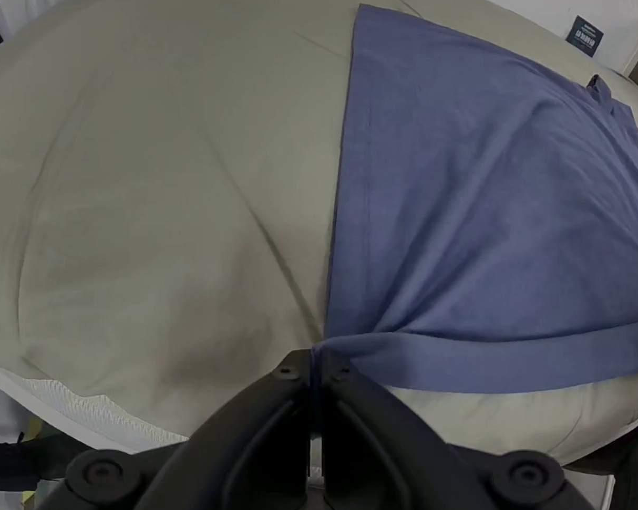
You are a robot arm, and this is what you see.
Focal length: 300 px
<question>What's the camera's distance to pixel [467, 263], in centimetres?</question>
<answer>about 18.2 cm</answer>
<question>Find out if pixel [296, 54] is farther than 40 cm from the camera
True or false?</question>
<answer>false</answer>
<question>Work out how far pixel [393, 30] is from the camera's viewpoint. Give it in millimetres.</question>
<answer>about 295 mm</answer>
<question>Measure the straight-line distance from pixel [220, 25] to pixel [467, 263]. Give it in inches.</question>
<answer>about 14.7 in</answer>
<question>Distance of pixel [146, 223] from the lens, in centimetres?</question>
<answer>about 16.8 cm</answer>
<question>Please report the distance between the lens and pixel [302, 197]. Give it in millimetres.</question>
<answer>about 187 mm</answer>
